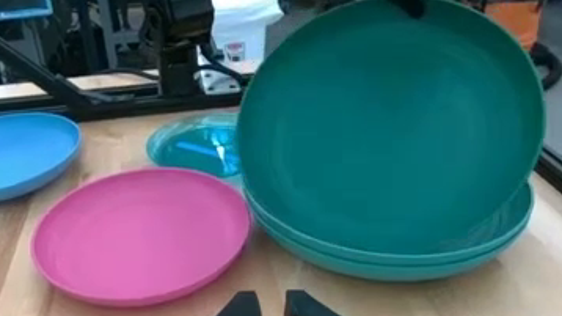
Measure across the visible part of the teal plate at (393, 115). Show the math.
Real span ≈ 24.4 cm
Edge pixels: (237, 126), (543, 126)
Span in pixels = 543 - 237 = 306 px
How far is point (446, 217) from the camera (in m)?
0.428
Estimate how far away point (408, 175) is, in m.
0.448
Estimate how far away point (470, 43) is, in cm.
43.2
